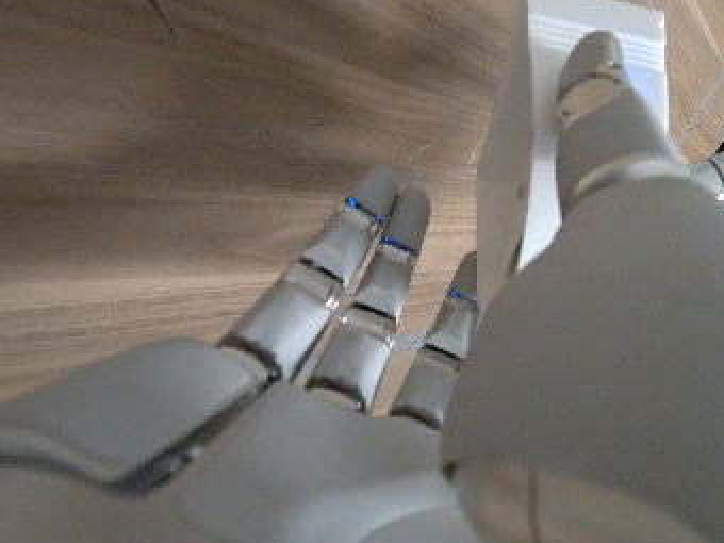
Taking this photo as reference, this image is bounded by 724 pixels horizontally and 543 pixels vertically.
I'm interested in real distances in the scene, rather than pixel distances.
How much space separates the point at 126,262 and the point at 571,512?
23.0 centimetres

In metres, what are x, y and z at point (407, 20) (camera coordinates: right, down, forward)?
(0.026, -0.119, 0.254)

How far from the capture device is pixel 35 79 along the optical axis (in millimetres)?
185

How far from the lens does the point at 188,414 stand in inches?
2.93

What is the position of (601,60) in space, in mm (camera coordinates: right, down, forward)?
(54, -44, 101)

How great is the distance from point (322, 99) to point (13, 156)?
0.402 ft

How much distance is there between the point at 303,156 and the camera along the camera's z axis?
0.26m

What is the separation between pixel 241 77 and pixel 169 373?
17.0 centimetres

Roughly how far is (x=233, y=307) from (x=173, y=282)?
41 mm

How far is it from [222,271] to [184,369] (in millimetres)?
198

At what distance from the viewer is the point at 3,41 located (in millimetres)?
176

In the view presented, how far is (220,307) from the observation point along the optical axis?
28.6 centimetres

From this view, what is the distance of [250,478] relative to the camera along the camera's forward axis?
0.07 m

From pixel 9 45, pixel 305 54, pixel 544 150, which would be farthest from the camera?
pixel 305 54

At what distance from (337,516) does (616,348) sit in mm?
41

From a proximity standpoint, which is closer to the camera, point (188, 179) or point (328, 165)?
point (188, 179)

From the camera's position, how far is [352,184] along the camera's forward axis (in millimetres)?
293

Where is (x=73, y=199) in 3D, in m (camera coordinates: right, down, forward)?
(-0.109, -0.025, 0.212)

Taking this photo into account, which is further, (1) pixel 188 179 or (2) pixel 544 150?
(1) pixel 188 179

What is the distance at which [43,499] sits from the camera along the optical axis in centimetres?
6.1

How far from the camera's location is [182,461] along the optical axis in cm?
7.0

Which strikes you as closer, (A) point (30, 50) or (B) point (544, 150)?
(B) point (544, 150)

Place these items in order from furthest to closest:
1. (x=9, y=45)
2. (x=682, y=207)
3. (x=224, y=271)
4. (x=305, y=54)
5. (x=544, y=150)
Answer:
(x=224, y=271) > (x=305, y=54) > (x=9, y=45) > (x=544, y=150) > (x=682, y=207)
